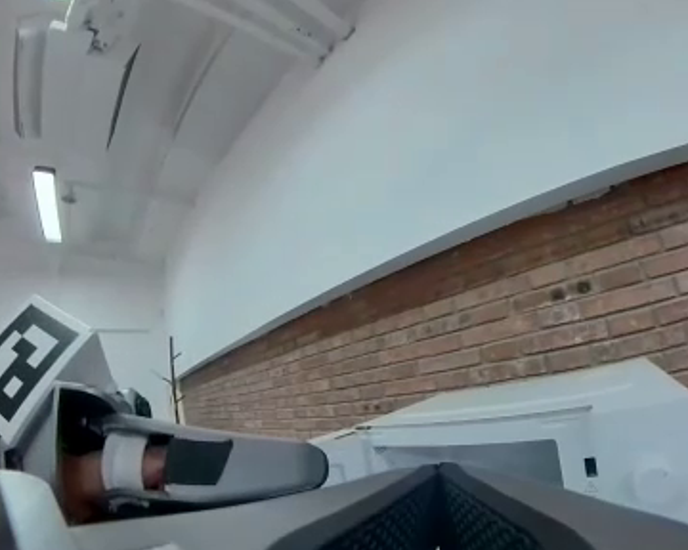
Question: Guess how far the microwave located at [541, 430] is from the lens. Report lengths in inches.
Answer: Its depth is about 8.4 inches.

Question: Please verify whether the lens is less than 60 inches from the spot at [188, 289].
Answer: No

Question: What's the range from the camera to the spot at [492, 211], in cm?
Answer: Estimated at 65.2 centimeters.

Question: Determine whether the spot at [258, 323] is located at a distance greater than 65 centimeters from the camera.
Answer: Yes

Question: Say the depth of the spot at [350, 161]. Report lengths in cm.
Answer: About 112.5 centimeters.

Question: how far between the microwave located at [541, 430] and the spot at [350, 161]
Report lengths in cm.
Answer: About 110.0 centimeters.

